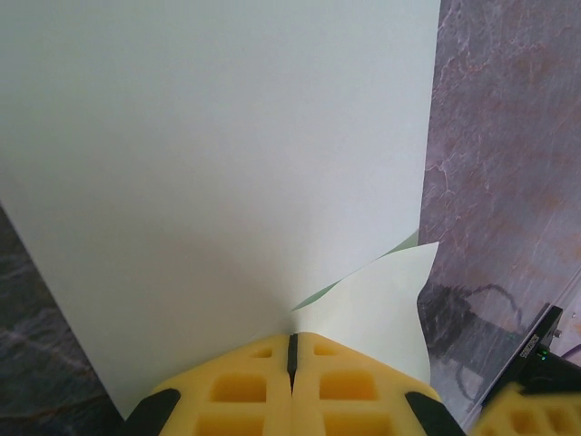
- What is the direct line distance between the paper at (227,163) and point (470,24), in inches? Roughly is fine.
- 4 inches
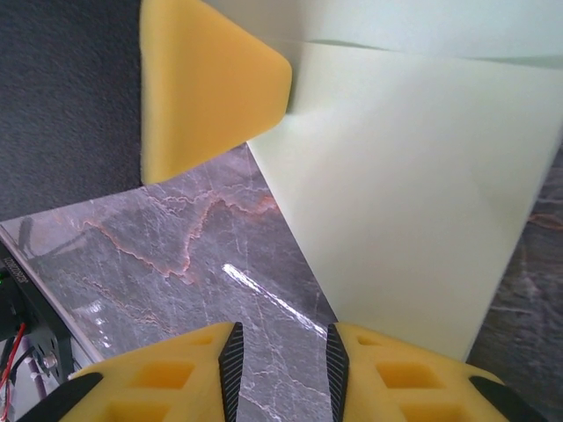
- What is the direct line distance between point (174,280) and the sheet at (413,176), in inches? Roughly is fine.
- 4 inches
